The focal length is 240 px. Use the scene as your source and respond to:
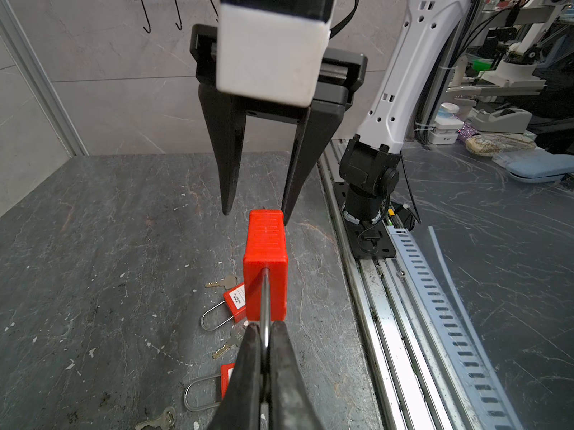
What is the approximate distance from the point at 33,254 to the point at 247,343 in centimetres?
55.4

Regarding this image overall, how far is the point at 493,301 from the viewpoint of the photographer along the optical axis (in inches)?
14.80

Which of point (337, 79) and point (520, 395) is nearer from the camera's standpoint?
point (337, 79)

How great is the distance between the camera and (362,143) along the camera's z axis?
38.6 cm

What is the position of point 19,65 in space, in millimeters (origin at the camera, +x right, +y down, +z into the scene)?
(-664, -346, 526)

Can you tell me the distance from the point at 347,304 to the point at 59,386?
0.378 metres

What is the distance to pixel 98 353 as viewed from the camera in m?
0.301

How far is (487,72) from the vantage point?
103.4cm

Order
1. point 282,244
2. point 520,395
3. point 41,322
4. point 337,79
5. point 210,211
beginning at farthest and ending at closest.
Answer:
point 210,211
point 41,322
point 520,395
point 337,79
point 282,244

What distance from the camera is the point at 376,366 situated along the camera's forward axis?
31.3cm

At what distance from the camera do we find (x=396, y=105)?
348 millimetres

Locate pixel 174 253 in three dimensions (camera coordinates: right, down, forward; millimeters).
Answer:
(-203, 64, 419)

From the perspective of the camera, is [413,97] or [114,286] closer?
[413,97]

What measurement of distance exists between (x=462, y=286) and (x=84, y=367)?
0.532 m

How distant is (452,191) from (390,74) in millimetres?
329

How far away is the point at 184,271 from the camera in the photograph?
393mm

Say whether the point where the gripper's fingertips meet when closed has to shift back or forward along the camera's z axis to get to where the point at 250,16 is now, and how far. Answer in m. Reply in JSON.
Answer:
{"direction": "back", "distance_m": 0.022}

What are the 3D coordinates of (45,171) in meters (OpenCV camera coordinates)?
(-0.646, -0.108, 0.584)

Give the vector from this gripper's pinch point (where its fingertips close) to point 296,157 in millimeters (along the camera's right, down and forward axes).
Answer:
(15, -80, 51)

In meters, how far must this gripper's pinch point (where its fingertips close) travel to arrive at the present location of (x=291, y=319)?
0.265

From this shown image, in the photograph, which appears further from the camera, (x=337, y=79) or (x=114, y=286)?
(x=114, y=286)

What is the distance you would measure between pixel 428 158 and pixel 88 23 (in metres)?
0.900

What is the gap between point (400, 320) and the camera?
13.94 inches

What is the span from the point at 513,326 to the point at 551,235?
22.9 cm

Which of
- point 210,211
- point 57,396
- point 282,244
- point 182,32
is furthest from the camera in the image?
point 182,32

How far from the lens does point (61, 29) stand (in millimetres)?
522

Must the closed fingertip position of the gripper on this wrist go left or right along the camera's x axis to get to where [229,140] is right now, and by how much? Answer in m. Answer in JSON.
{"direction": "left", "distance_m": 0.025}
